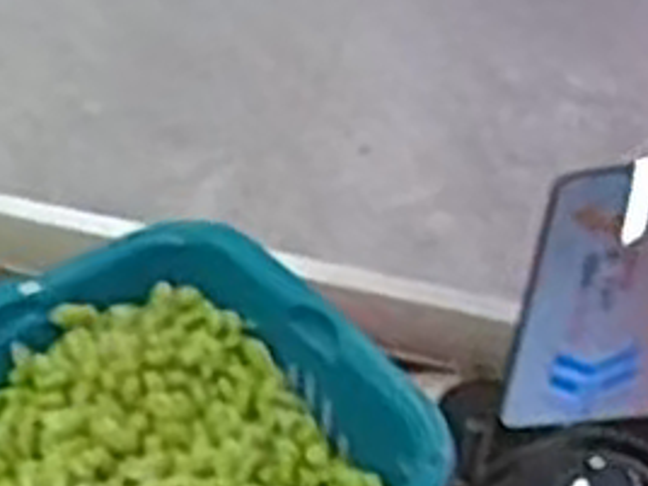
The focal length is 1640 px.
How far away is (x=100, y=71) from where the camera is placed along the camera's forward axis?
241.5 cm

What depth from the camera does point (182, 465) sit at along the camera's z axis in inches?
27.78

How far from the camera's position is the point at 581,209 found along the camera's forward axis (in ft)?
2.366

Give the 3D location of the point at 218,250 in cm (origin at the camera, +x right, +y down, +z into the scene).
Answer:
(-4.7, 0.3, 73.6)

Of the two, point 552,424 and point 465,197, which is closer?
point 552,424

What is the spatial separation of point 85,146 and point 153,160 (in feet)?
0.331

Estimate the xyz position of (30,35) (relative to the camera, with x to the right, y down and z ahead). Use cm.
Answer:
(-44.4, -31.5, 246.9)

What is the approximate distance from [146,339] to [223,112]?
5.266 feet

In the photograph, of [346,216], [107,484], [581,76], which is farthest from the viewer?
[581,76]

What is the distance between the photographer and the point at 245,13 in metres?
2.529

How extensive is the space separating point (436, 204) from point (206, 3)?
0.559 m

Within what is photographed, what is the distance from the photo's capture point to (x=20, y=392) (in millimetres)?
736

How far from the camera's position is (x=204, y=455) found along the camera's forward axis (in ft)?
2.314

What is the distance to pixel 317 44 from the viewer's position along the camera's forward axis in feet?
8.100

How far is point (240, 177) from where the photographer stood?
2.225m

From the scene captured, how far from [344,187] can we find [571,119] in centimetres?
35.8

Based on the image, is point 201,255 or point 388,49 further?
point 388,49

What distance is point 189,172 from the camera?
2.224 meters

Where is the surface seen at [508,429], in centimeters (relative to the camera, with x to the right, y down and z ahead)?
(7.3, 7.4, 65.0)

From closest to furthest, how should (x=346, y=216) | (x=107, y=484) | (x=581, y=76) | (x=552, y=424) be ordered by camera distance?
(x=552, y=424), (x=107, y=484), (x=346, y=216), (x=581, y=76)

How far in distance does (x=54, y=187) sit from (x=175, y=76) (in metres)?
0.293

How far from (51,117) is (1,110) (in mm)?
75
